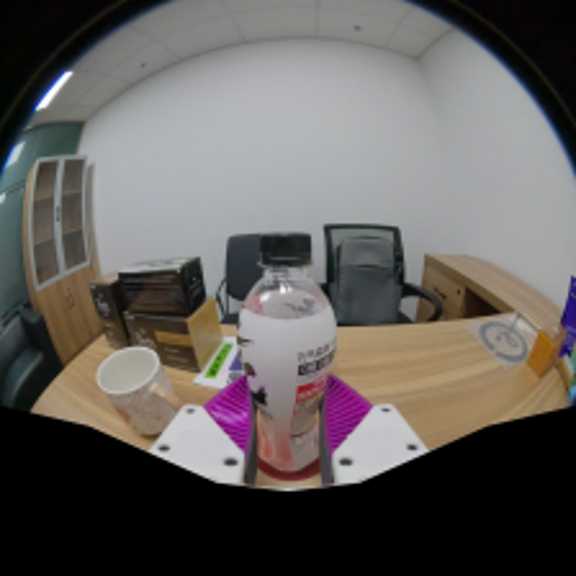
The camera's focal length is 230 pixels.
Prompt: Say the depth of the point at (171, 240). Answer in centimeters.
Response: 153.9 centimeters

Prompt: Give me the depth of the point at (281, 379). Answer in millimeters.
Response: 98 millimeters

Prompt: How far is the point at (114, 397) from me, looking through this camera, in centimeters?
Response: 15.0 centimeters

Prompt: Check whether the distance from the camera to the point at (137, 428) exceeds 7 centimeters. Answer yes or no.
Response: yes

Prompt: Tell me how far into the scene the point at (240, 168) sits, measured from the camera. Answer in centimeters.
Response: 133.9 centimeters

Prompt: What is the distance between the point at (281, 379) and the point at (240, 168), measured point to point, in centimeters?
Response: 153.2 centimeters

